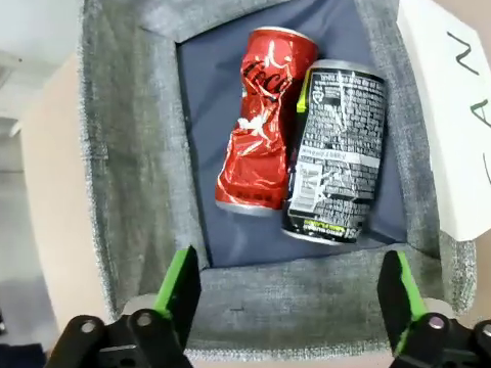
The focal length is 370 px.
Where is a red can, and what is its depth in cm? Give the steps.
Location: (251, 186)
Opposite edges: (245, 212), (286, 29)
Size in the image = √((286 - 245)² + (212 - 29)²) = 188 px
Real size ≈ 12.3 cm
Distance = focal length × real size / size in the image = 370 × 12.3 / 188 = 24.2 cm
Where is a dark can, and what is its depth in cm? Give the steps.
Location: (342, 102)
Opposite edges: (325, 242), (347, 63)
Size in the image = √((347 - 325)² + (242 - 63)²) = 180 px
Real size ≈ 11.4 cm
Distance = focal length × real size / size in the image = 370 × 11.4 / 180 = 23.4 cm
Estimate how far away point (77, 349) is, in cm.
8.1
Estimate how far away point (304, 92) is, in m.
0.233
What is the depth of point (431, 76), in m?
0.156
